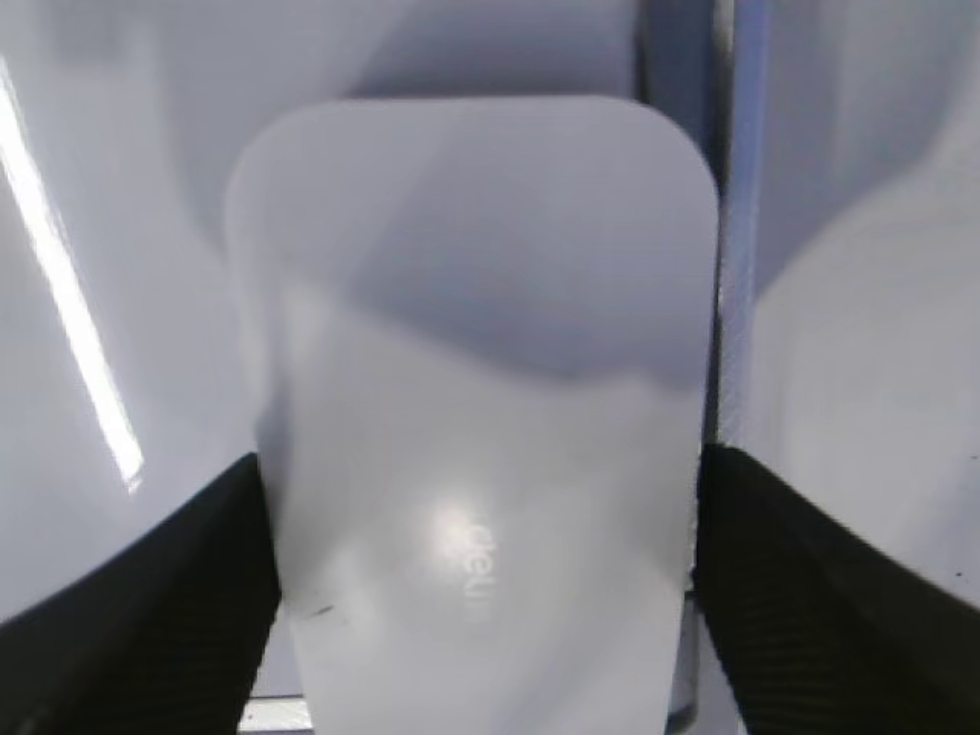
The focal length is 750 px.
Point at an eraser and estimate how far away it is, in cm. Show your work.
Position in the image: (476, 385)
Edges: (262, 416), (702, 416)
Size in pixels = 702 - 262 = 440 px
Physical size: about 6.1 cm
Depth = focal length * physical size / size in pixels = 750 * 6.1 / 440 = 10.4 cm
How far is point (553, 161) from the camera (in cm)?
9.3
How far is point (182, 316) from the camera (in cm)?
14.2
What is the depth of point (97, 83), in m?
0.124
